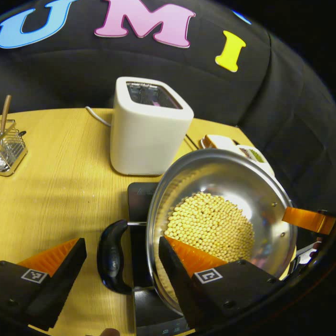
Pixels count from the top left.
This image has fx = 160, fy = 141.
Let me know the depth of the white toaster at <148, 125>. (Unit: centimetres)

20.5

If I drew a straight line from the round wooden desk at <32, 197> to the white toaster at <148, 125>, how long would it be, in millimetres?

253

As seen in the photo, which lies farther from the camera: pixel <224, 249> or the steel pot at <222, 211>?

steel pot at <222, 211>

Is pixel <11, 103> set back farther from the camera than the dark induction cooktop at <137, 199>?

yes

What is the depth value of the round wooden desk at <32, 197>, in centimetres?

19.5

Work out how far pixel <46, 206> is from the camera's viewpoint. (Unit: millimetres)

197

